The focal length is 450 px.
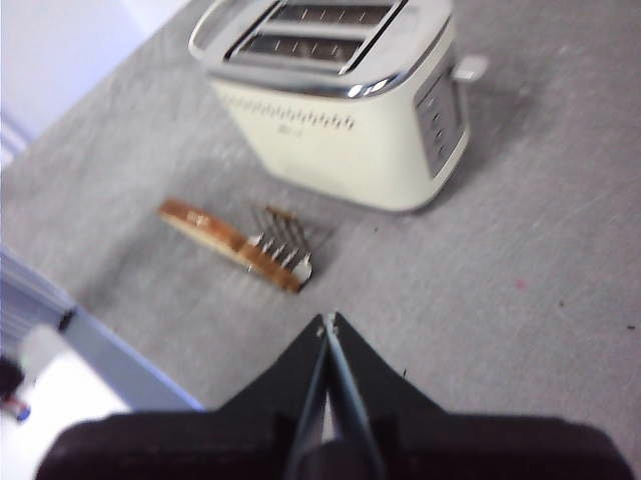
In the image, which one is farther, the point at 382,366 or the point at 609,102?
the point at 609,102

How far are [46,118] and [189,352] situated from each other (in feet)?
4.019

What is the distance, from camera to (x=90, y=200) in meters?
0.708

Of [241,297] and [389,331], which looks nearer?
[389,331]

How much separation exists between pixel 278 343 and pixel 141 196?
1.163ft

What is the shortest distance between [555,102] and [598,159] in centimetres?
9.8

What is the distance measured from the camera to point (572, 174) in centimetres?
46.0

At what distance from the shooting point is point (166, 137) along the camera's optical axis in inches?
29.24

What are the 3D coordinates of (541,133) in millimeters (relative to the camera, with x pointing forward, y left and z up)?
(502, -235, 116)

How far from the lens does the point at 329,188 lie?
1.705 ft

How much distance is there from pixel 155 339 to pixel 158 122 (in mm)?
422

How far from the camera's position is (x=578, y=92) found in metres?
0.518

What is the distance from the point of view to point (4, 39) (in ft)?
3.994

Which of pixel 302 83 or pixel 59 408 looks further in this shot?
pixel 59 408

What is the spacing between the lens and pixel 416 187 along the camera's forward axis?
0.454 metres

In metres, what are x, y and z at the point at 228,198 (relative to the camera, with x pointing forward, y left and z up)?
(0.611, 0.135, 0.054)

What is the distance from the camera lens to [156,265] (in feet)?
1.903

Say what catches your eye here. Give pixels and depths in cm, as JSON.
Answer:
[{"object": "bread", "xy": [225, 241], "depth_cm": 39.1}, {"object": "rack", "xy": [285, 245], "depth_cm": 52.8}, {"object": "toaster", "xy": [341, 95], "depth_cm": 37.1}]
